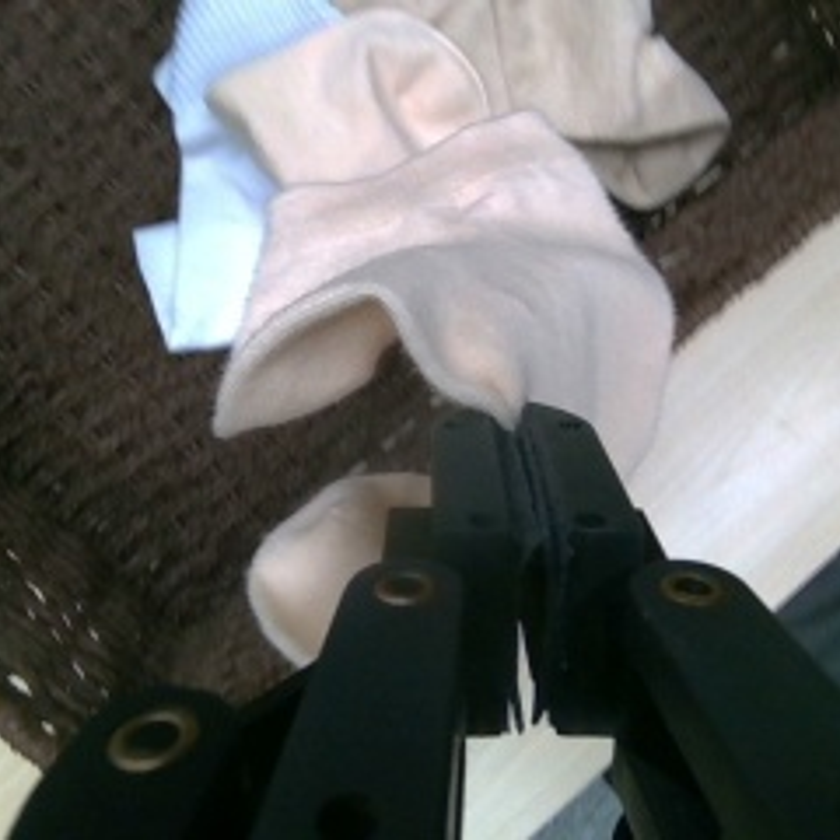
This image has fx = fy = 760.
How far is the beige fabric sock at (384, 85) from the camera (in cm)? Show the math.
True size ≈ 8.1 cm
Edge pixels: (256, 147), (458, 50)
Apparent size = √((458 − 256)² + (147 − 50)²) = 224 px
Depth = focal length × true size ÷ apparent size = 760 × 8.1 ÷ 224 = 27.5 cm
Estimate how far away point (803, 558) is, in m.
0.369
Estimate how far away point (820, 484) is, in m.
0.366
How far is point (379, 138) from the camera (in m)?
0.265
